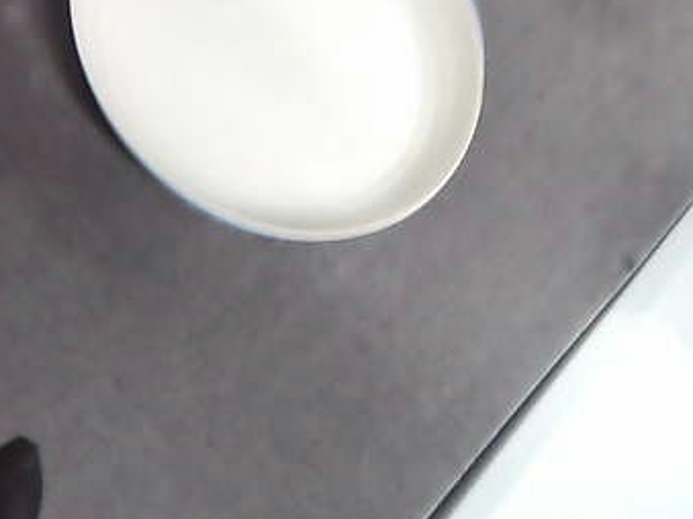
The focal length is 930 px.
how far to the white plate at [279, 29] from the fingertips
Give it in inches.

14.5 inches

